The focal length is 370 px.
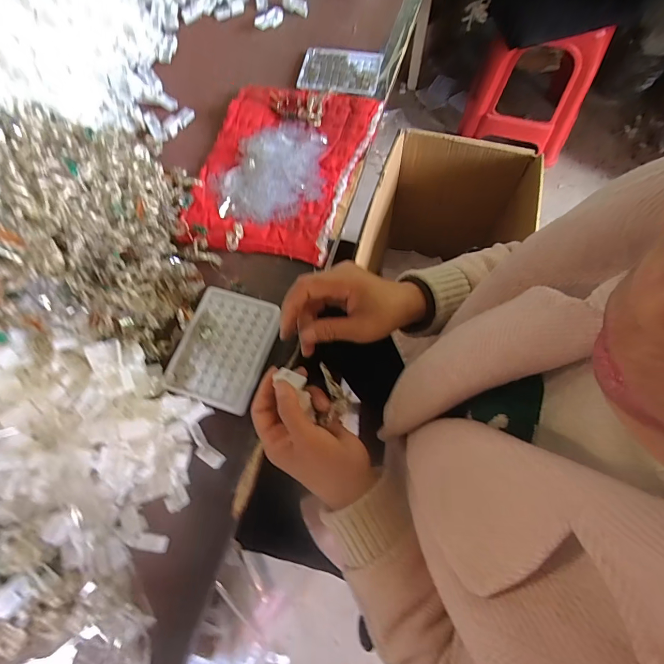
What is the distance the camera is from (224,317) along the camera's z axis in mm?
441

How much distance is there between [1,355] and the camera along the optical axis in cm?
35.1

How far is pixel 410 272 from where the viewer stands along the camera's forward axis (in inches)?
15.37

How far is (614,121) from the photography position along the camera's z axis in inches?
57.97

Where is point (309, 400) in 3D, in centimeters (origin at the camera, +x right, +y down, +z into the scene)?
(-2.1, 6.3, 33.9)

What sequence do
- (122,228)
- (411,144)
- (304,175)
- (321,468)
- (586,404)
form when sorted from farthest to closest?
(411,144), (304,175), (122,228), (321,468), (586,404)

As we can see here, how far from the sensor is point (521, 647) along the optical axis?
184 millimetres

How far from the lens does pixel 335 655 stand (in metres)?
0.923

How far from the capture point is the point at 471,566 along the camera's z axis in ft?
0.727

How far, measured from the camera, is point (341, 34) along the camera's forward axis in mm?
724

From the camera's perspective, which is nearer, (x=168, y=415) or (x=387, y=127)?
(x=168, y=415)

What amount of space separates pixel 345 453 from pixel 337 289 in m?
0.142

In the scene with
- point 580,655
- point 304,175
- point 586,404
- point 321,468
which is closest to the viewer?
point 580,655

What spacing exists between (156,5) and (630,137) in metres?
1.721

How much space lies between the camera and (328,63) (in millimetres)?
614

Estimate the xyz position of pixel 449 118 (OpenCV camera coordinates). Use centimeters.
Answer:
(49.2, -89.6, 154.9)

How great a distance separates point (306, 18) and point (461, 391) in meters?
0.747

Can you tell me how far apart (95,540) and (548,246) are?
18.56 inches

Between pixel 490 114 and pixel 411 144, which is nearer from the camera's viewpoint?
pixel 411 144

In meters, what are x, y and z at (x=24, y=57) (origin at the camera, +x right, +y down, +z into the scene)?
(-0.455, -0.406, 0.544)

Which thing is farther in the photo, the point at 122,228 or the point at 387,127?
the point at 387,127

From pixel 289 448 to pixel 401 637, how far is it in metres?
0.175

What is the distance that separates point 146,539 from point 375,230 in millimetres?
723
